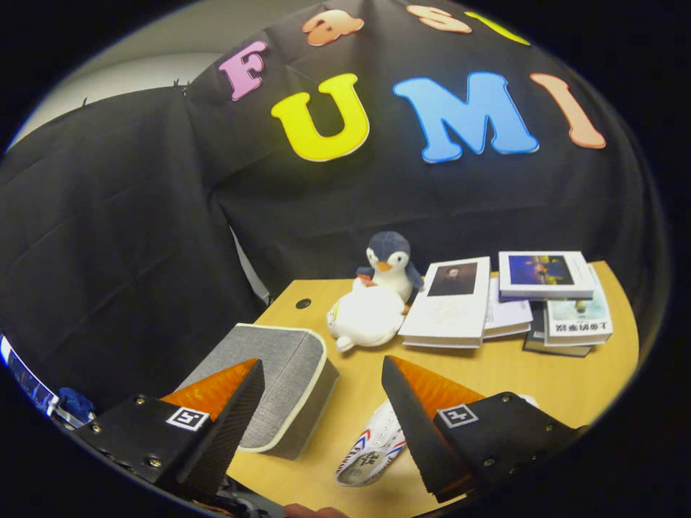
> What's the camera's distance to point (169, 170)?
83 centimeters.
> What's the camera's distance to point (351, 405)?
36 centimeters.
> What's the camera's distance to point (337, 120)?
62 centimeters.
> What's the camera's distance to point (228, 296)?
106 centimeters.
